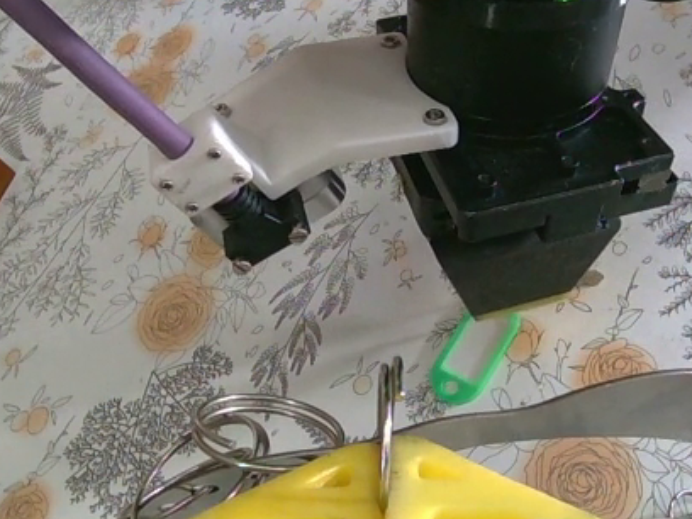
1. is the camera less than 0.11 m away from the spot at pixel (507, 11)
No.
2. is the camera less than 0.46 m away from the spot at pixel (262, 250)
Yes.
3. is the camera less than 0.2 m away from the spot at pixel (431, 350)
No.
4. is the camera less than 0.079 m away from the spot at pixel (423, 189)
No.
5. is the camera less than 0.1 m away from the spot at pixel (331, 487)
Yes.
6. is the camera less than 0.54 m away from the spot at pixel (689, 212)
Yes.
